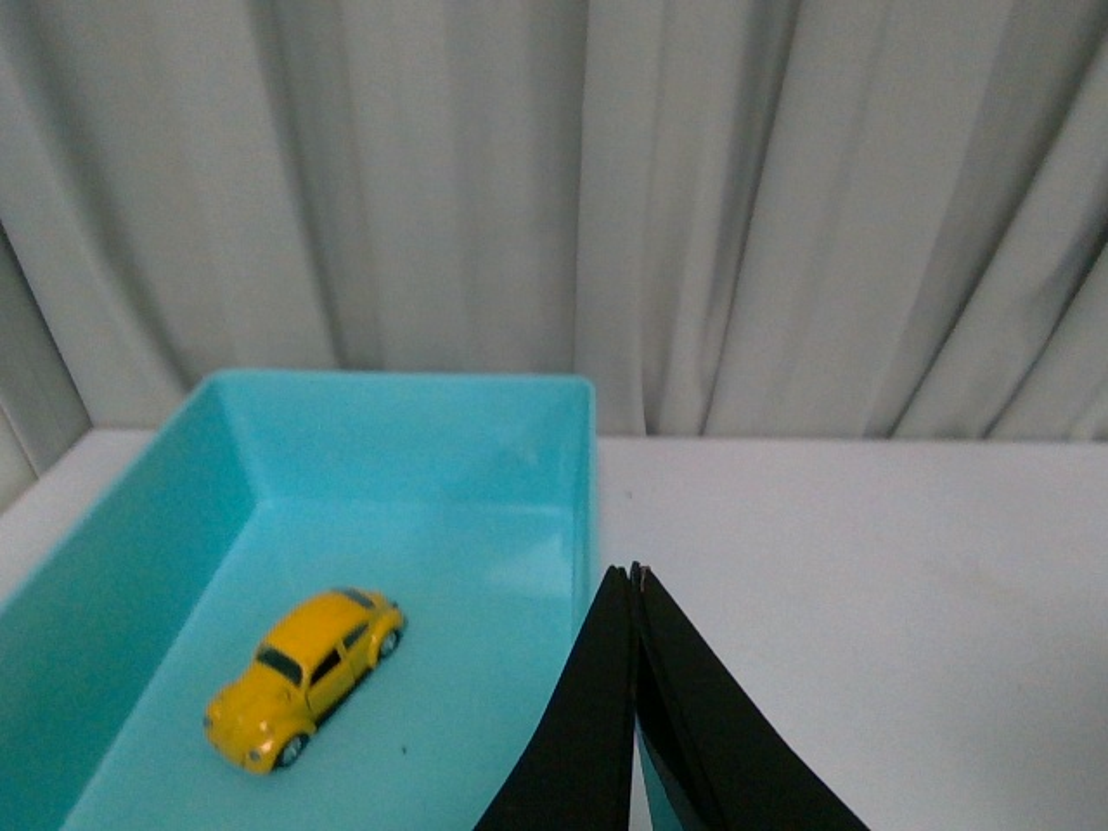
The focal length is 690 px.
### Planning a pinch grasp on the yellow beetle toy: how wide is it in centimetres? Just the number.
4.7

### Report the depth value at the yellow beetle toy. Report lengths in centimetres. Just the number.
31.3

